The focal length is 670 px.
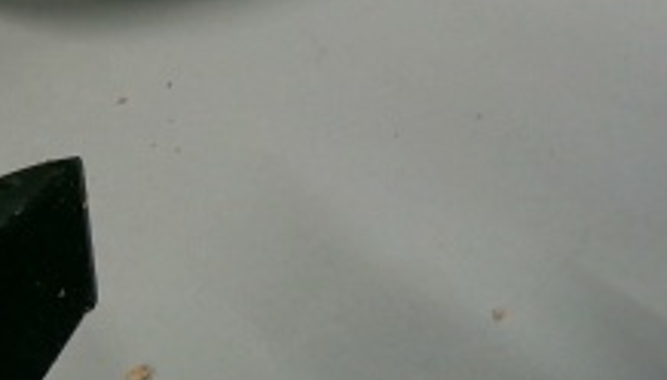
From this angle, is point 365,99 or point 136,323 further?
point 365,99

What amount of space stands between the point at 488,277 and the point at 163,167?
0.08m

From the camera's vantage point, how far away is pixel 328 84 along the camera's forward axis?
0.16 meters

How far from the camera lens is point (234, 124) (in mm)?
161

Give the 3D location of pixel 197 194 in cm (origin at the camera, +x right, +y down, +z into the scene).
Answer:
(-3.1, 0.1, 15.1)

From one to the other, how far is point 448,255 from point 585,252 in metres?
0.03

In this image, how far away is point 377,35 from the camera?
0.553 feet

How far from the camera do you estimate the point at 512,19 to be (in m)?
0.16

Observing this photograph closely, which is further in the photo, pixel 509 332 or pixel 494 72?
pixel 494 72

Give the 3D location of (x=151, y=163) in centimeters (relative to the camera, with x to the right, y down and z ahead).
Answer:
(-4.3, -0.6, 15.8)

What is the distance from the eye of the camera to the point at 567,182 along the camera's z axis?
5.38 inches

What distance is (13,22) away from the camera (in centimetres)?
19.7

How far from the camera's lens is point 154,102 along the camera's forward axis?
0.17 m

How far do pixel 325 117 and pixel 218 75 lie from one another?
1.31 inches

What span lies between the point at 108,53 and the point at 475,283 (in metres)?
0.12

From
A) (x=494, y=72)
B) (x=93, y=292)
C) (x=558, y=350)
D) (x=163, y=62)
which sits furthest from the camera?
(x=163, y=62)

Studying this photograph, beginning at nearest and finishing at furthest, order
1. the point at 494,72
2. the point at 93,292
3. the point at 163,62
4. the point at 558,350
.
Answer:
1. the point at 93,292
2. the point at 558,350
3. the point at 494,72
4. the point at 163,62

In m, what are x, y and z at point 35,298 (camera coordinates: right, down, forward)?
(-0.035, 0.013, 0.079)

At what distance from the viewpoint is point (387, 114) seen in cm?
15.4

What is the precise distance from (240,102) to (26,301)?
0.309ft

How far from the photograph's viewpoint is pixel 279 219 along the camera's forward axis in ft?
0.47

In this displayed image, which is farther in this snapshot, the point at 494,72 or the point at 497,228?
the point at 494,72

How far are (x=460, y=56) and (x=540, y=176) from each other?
38 mm
